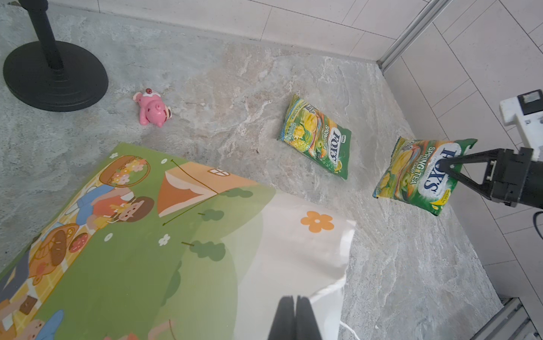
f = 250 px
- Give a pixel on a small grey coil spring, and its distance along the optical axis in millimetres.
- small grey coil spring not found
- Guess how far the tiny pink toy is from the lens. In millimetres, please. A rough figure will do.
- 411 mm
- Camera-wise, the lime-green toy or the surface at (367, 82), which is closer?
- lime-green toy not visible
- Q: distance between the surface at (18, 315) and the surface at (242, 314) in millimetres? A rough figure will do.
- 178 mm
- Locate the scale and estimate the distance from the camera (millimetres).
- scale not found
